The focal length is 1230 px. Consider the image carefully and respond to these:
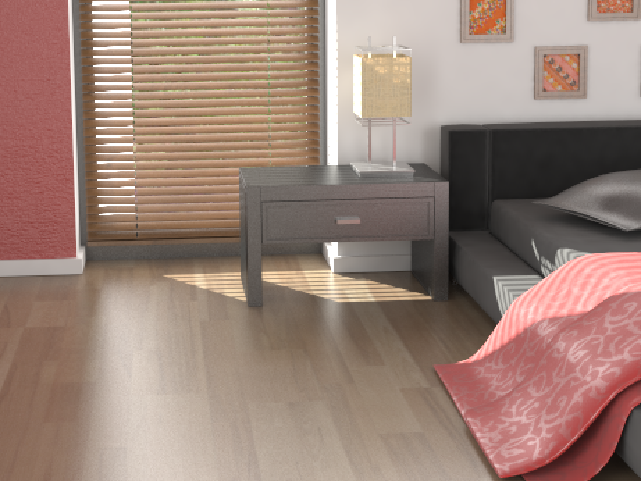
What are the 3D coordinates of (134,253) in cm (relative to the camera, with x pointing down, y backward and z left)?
(5, -497, 75)

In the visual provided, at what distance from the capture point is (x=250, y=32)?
15.8 ft

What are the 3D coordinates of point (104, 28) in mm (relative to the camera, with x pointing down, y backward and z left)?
(-824, -4715, 839)

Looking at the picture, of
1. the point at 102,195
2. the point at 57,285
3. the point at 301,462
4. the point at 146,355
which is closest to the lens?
the point at 301,462

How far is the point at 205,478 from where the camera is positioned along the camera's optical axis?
2909 millimetres

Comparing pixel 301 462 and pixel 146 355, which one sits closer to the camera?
pixel 301 462

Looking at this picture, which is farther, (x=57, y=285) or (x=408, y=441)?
(x=57, y=285)

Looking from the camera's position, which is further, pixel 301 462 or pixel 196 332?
pixel 196 332

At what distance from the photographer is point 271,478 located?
2915 millimetres

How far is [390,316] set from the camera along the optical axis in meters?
4.20

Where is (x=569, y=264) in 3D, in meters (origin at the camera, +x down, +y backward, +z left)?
(0.07, -3.63, -0.71)

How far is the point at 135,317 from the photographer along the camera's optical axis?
4172mm

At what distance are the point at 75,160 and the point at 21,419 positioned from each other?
1.70m

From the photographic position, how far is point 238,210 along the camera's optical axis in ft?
16.5

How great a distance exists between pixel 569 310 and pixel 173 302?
153 cm

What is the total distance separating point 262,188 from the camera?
421 centimetres

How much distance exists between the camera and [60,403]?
11.1 ft

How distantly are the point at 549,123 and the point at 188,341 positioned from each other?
1631mm

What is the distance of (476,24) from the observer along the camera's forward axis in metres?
4.63

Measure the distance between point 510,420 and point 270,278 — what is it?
171 cm

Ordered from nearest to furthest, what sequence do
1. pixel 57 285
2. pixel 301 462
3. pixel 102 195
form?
pixel 301 462 → pixel 57 285 → pixel 102 195

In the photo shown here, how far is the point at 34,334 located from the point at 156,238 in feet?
3.44

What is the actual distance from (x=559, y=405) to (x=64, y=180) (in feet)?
7.67
